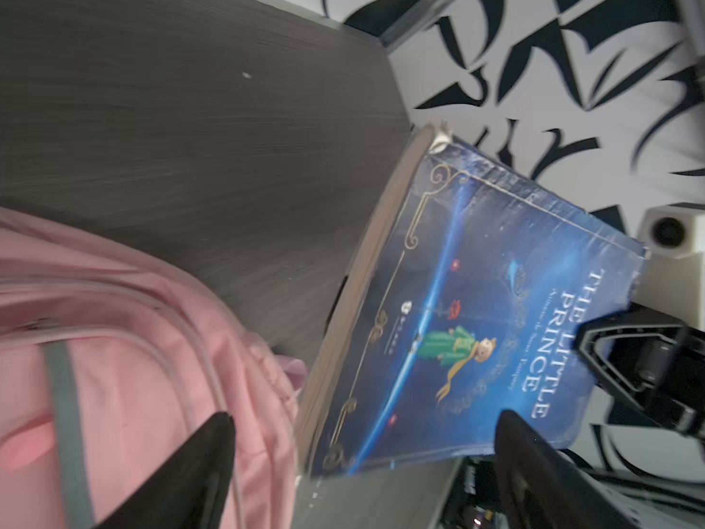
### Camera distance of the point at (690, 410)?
Estimated at 0.199 m.

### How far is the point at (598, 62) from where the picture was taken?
Depth: 0.517 m.

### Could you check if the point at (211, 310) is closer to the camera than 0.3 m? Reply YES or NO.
YES.

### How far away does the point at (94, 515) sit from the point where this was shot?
The depth is 0.161 m.

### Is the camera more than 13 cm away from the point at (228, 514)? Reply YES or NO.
YES.

